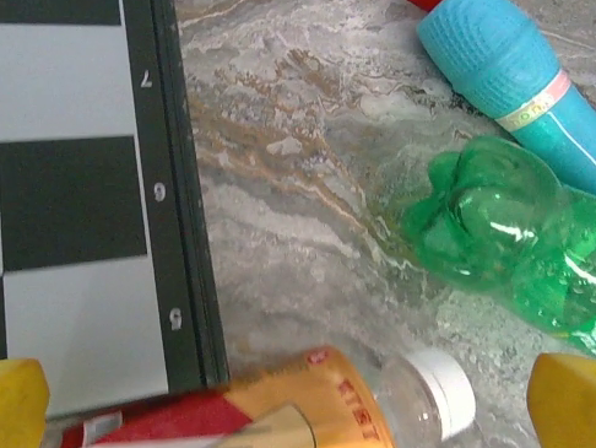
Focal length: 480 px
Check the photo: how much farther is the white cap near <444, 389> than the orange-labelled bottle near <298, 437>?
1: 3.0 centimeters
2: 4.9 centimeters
1
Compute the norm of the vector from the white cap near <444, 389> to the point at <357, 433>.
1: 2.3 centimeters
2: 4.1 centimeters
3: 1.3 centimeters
2
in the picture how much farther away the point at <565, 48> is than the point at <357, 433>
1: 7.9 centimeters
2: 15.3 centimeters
2
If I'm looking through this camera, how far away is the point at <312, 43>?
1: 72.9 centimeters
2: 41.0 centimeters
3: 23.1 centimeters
3
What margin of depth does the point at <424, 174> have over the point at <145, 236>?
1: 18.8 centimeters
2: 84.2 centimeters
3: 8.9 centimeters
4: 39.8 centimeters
3
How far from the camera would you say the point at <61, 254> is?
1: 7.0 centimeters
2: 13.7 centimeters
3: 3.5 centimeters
2
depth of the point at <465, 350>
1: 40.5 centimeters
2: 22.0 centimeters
2
